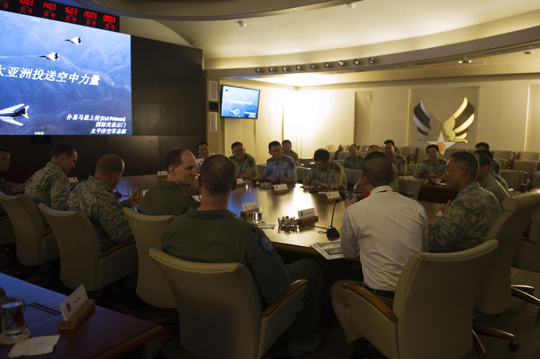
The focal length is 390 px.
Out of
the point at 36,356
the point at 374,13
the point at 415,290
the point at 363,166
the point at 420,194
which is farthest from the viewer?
the point at 374,13

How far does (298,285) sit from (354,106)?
1168 cm

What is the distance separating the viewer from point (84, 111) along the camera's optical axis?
813 centimetres

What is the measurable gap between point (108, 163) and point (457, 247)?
107 inches

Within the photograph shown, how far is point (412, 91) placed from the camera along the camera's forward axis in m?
11.9

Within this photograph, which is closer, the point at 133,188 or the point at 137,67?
the point at 133,188

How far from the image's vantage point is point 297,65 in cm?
987

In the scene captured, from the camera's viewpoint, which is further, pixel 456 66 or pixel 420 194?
pixel 456 66

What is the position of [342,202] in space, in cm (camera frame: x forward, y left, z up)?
(411, -78, -25)

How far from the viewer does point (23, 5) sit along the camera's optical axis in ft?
23.0

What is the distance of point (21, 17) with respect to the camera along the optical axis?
704 cm

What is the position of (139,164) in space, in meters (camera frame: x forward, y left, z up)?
(9.27, 3.12, 0.36)

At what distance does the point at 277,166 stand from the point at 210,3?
10.1ft

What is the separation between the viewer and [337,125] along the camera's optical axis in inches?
532

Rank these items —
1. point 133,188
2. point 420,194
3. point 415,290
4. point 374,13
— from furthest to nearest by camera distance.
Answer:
point 374,13
point 420,194
point 133,188
point 415,290

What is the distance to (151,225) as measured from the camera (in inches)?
96.7

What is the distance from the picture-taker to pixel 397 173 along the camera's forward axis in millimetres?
6402

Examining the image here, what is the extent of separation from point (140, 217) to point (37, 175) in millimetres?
2196

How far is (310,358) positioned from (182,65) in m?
8.78

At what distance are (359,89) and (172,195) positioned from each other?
11184 millimetres

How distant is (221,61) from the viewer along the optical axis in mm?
11141

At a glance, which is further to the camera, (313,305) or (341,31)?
(341,31)

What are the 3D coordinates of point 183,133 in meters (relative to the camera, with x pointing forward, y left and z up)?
(10.02, 2.25, 1.19)
